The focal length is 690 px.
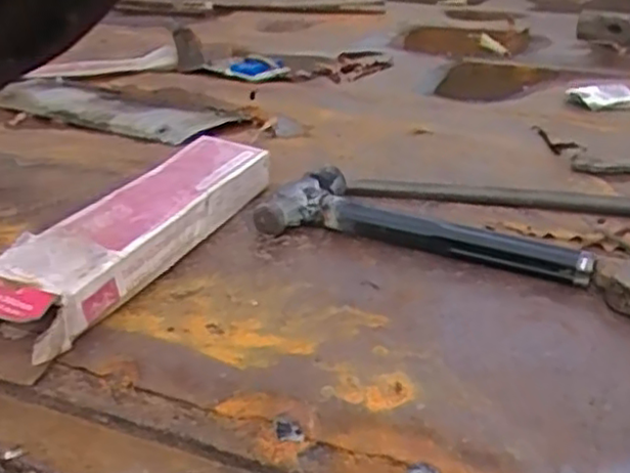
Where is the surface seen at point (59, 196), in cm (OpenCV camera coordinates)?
(-24.6, -3.9, 66.3)

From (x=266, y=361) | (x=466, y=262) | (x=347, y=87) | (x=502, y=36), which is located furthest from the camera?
(x=502, y=36)

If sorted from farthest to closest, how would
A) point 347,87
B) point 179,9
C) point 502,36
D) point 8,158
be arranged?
point 179,9 → point 502,36 → point 347,87 → point 8,158

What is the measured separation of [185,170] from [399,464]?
366 millimetres

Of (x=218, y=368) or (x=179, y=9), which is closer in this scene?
(x=218, y=368)

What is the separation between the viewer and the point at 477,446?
0.37 metres

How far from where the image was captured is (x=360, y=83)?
1.21 meters

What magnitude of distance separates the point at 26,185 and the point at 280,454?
1.487 ft

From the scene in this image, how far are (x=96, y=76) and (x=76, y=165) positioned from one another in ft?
1.55

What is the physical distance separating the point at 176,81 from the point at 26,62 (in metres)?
0.82

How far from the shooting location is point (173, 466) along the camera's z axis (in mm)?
381

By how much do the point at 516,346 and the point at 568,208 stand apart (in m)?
0.25

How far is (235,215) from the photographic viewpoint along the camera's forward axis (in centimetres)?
64.6

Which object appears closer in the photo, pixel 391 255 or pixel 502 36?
pixel 391 255

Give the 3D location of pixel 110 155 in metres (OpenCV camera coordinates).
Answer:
(-0.243, -0.097, 0.820)

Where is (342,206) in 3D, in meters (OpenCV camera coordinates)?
(0.024, -0.027, 0.609)

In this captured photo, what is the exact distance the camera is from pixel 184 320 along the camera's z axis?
0.49 m

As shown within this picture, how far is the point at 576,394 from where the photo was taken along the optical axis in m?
0.40

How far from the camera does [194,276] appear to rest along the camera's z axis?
549 mm

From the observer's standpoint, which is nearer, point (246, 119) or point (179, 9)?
point (246, 119)

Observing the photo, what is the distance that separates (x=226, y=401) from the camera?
403 millimetres

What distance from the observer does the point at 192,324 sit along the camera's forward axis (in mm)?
484

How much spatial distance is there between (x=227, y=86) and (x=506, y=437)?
904mm
